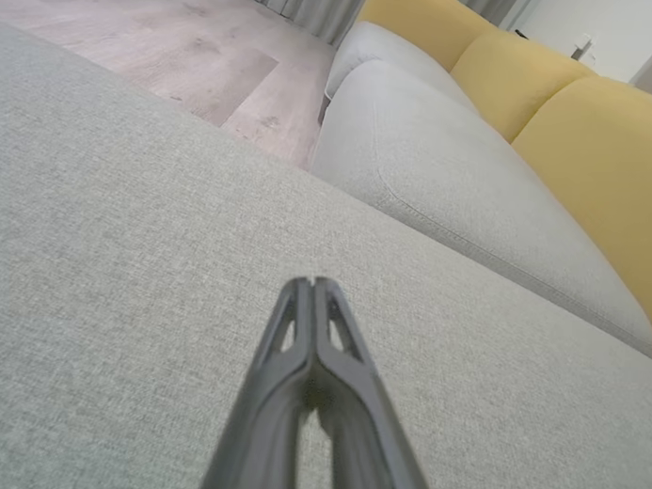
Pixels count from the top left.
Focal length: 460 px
camera to point <362, 55> distance pls
[A] 96.1 cm
[B] 165.4 cm
[C] 284.6 cm
-> [B] 165.4 cm
Can you tell if point <66, 81> is closer to the camera than point <107, 59>?
[A] Yes
[B] No
-> [A] Yes
Which has the larger distance to the camera, point <459, 7> or point <7, 188>?
[A] point <459, 7>
[B] point <7, 188>
-> [A] point <459, 7>
Checking: how far is point <32, 181> from my camera right now?
[A] 10.0 cm
[B] 20.7 cm
-> [B] 20.7 cm
Say the depth of point <196, 330>.
[A] 31.3 cm
[B] 18.7 cm
[C] 52.4 cm
[D] 11.2 cm
-> [B] 18.7 cm
Estimate, in the real 3D scene, the distance from point <66, 81> to point <7, 188>.
[A] 3.1 cm
[B] 15.2 cm
[C] 5.2 cm
[D] 8.9 cm
-> [B] 15.2 cm
